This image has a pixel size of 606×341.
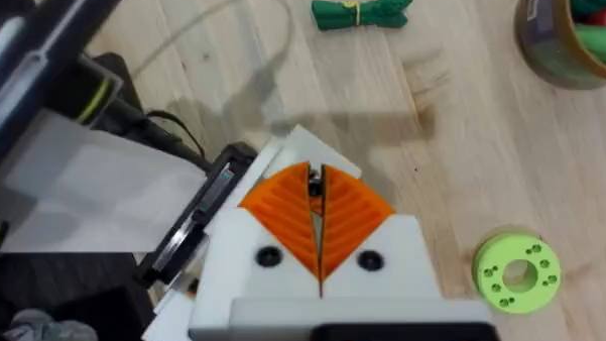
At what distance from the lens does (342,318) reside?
0.103m

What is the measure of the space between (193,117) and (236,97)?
0.054 metres

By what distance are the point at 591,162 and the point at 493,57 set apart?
161 millimetres

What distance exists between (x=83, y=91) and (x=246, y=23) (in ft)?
1.020

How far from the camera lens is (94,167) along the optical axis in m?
0.156

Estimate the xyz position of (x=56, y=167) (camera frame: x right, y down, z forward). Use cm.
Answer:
(-9.4, -0.1, 14.3)

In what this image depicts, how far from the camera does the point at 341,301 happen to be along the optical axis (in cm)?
10.9

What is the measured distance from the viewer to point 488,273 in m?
0.402

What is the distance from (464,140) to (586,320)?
0.832ft

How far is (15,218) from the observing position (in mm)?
141

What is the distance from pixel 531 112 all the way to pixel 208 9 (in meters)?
0.371

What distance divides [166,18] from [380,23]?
0.232m

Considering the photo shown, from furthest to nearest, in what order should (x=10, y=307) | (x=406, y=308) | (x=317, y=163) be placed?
1. (x=10, y=307)
2. (x=317, y=163)
3. (x=406, y=308)

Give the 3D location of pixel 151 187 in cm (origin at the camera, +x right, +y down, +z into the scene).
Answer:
(-7.7, 0.8, 19.0)

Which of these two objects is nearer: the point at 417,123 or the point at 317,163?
the point at 317,163

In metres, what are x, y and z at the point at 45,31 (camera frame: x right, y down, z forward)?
(-0.073, -0.039, 0.106)

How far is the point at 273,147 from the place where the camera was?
0.222m

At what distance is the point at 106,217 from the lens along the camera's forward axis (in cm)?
17.4

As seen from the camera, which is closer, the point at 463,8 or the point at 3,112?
the point at 3,112

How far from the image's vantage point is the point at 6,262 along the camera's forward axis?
1425 mm

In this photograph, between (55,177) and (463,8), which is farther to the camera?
(463,8)

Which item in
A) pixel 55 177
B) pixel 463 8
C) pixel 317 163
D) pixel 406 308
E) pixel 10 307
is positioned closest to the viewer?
pixel 406 308

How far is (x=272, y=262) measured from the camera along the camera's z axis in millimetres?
132
